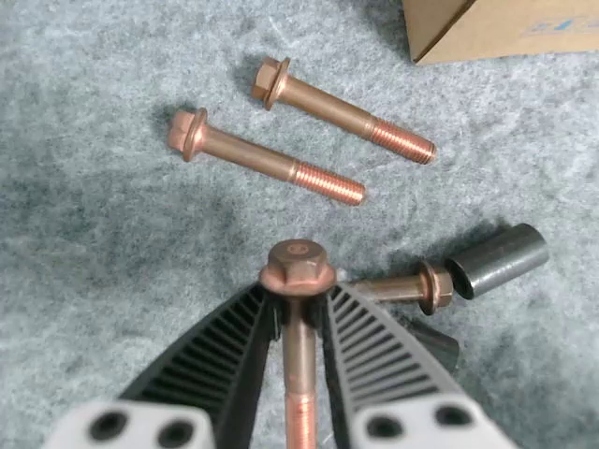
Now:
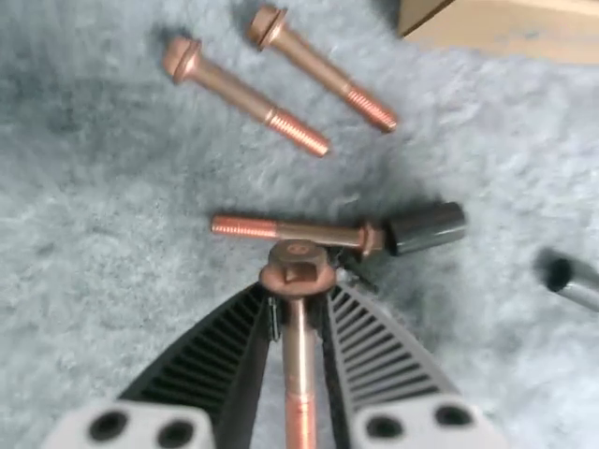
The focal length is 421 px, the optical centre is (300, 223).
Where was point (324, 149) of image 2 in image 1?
[359, 195]
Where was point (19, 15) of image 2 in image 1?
[17, 124]
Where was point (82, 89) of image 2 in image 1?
[92, 185]
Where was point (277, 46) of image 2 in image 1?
[286, 99]
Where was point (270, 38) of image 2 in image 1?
[277, 92]
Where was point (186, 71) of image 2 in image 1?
[195, 144]
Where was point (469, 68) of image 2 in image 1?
[497, 77]
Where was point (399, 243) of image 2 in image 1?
[470, 283]
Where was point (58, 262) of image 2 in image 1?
[88, 380]
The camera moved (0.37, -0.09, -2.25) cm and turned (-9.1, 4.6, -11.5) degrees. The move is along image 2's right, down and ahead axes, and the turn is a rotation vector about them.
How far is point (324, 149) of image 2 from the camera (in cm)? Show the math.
Match in image 1: (359, 195)
Lens distortion: small
With the camera's turn undone = (359, 195) rotated by (9.1, -4.6, 11.5) degrees = (337, 137)
Shift in x = 337 - 324 = 13 px
Pixels from centre = 337 - 300 = 37 px
Depth = (focal length * move right - pixels from centre * move ahead) / shift = (421 * 0.37 - 37 * (-2.25)) / 13 = (155.77 - (-83.25)) / 13 = 239.02 / 13 = 18.4 cm
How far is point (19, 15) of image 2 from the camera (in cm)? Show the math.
Match in image 1: (17, 124)
Lens distortion: small
With the camera's turn undone = (17, 124) rotated by (9.1, -4.6, 11.5) degrees = (-20, -25)
Shift in y = -25 - 15 = -40 px
Pixels from centre = -25 - 223 = -248 px
Depth = (focal length * move down - pixels from centre * move ahead) / shift = (421 * (-0.09) - (-248) * (-2.25)) / (-40) = (-37.89 - 558) / (-40) = -595.89 / (-40) = 14.9 cm
